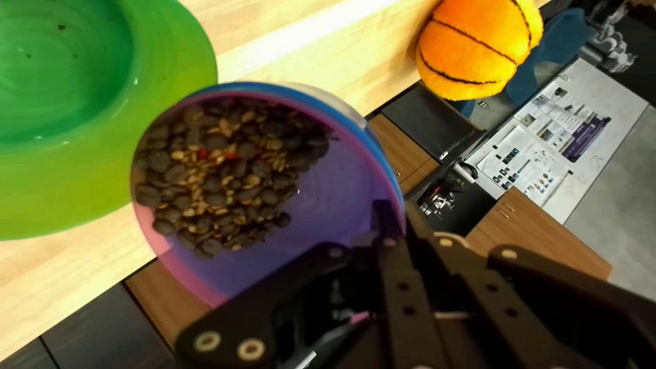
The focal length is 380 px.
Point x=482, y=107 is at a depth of 10.7 feet.
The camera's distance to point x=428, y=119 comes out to 8.0 feet.
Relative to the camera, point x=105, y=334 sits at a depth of 5.2 feet.
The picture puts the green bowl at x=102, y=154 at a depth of 0.6 feet.
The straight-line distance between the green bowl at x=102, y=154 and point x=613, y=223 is 12.3 feet.
